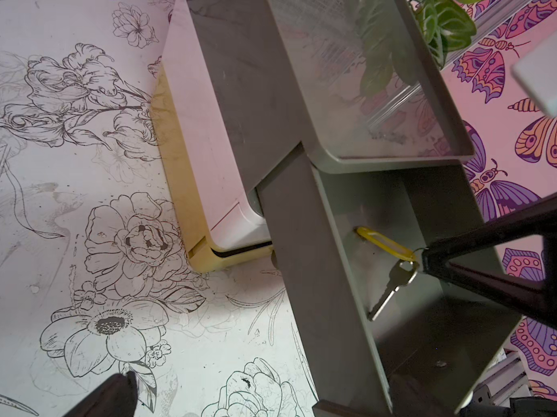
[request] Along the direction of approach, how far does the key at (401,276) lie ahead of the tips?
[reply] Close to 0.100 m.
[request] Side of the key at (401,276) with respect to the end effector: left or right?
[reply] Right.
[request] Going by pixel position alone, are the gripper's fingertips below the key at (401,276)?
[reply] Yes.
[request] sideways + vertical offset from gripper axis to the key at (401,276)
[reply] You'd move 0.099 m right and 0.023 m down.
